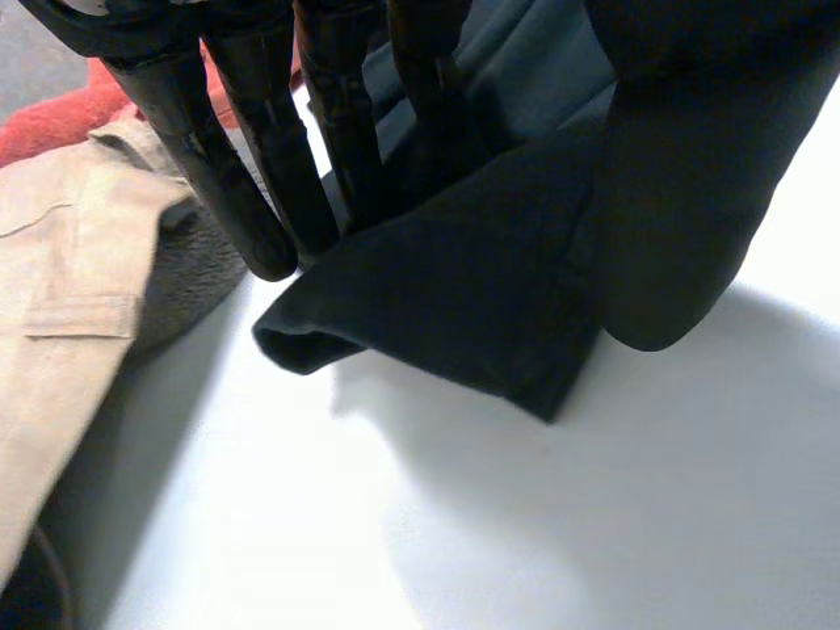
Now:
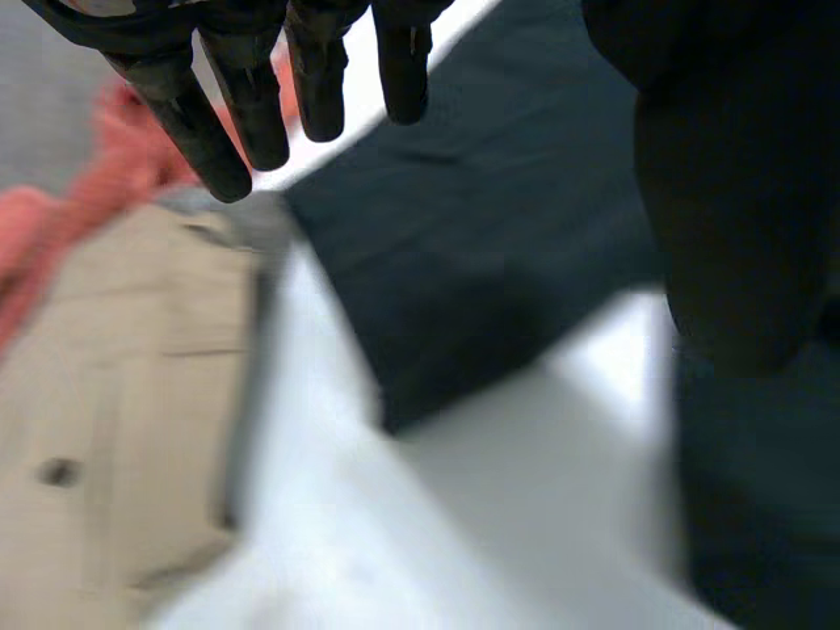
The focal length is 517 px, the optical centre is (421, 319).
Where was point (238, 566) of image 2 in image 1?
out of view
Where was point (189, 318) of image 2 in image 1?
[68, 278]
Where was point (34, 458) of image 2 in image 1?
out of view
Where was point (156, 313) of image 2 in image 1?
[36, 269]
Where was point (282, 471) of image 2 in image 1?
[168, 561]
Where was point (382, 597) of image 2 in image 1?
out of view
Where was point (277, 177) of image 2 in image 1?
hidden
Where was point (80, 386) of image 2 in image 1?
out of view
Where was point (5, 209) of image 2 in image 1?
out of view
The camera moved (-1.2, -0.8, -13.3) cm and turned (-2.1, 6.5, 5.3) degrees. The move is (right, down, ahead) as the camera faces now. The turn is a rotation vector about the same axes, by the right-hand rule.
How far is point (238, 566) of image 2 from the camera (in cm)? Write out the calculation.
In image 1: out of view, so can't triangulate
Estimated depth: about 26.1 cm
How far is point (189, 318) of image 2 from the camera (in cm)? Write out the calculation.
In image 1: (68, 278)
Lens distortion: small
With the camera's turn undone = (68, 278) rotated by (2.1, -6.5, -5.3) degrees = (-30, 293)
Disparity in x = -30 - 189 = -219 px
Pixels from centre = -30 - 421 = -451 px
Depth = (focal length * move right - pixels from centre * move ahead) / disparity = (517 * (-1.2) - (-451) * (-13.3)) / (-219) = (-620.4 - 5998.3) / (-219) = -6618.7 / (-219) = 30.2 cm
